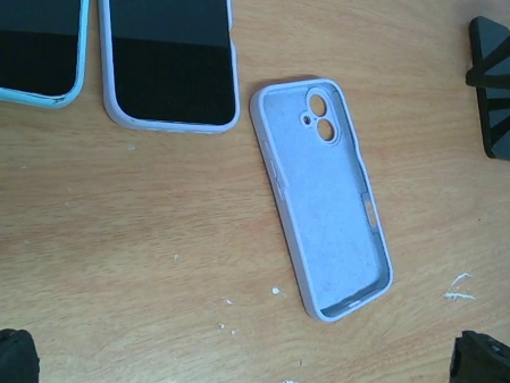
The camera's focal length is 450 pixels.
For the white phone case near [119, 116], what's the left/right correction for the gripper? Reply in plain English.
The off-center distance of the white phone case near [119, 116] from the gripper centerline is 6.2 centimeters to the left.
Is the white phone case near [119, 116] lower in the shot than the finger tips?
No.
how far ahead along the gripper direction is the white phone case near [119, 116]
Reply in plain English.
Looking down the gripper's axis, the fingertips are behind the white phone case near [119, 116] by 14.0 centimeters.
